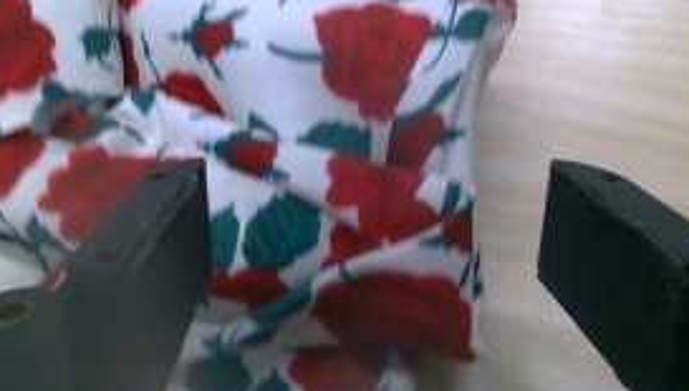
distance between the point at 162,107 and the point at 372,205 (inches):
3
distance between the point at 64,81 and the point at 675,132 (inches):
7
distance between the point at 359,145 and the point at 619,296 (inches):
3
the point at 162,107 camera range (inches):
6
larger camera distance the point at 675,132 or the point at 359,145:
point at 675,132
